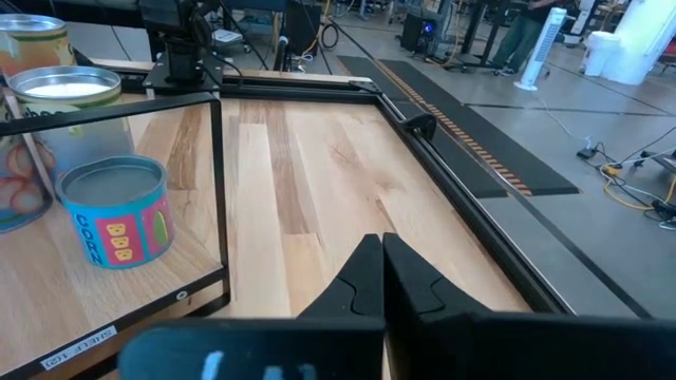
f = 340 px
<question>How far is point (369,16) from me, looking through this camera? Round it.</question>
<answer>5.85 m.</answer>
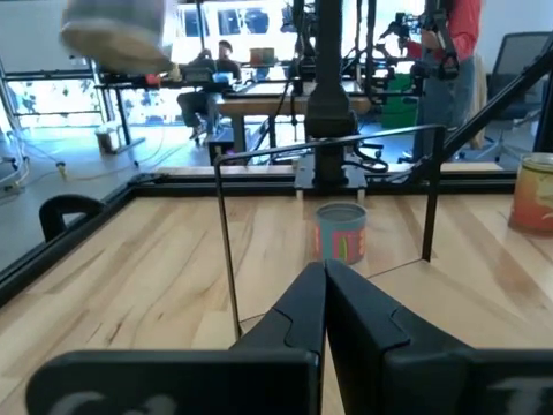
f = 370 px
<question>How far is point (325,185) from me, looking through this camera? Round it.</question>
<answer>0.66 m.</answer>
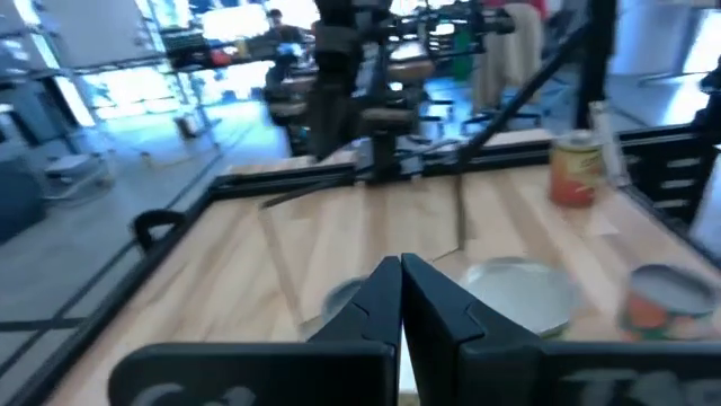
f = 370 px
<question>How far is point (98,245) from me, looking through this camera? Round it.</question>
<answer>2.32 m.</answer>
